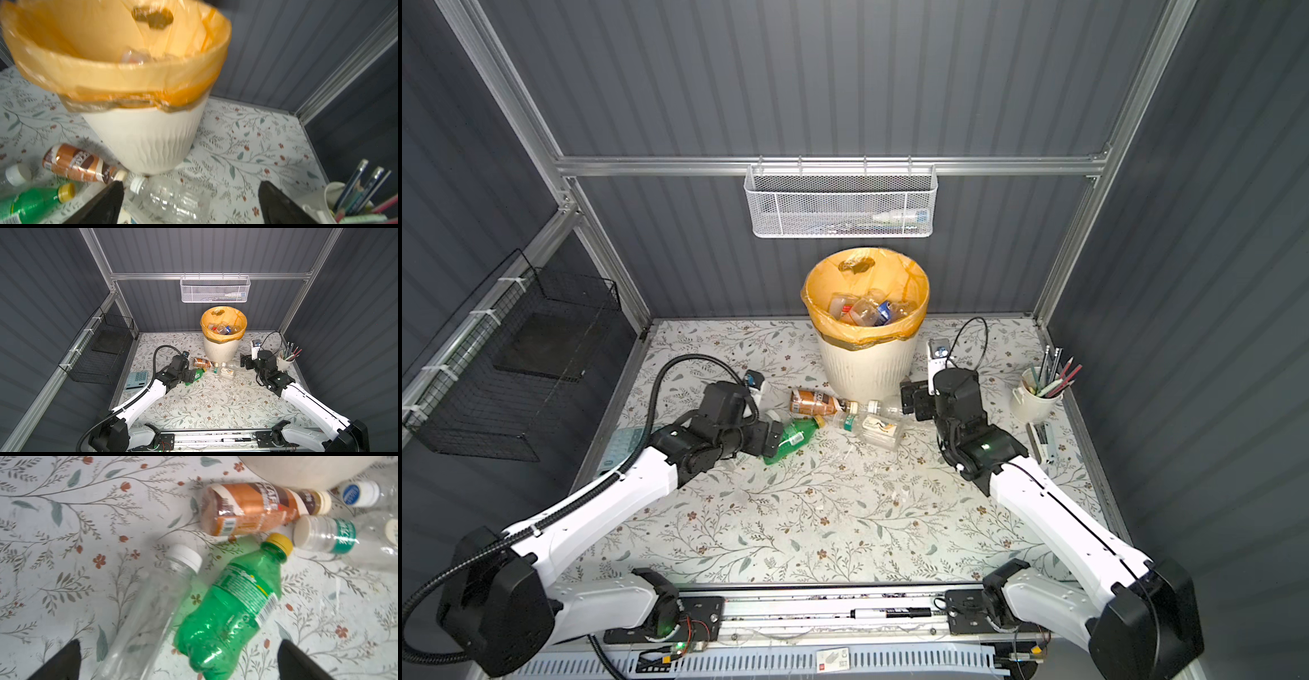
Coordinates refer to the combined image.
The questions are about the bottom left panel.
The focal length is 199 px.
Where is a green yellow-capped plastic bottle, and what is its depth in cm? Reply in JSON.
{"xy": [232, 606], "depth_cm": 18.2}
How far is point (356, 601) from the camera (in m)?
0.242
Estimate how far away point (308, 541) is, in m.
0.228
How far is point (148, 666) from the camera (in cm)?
16.3
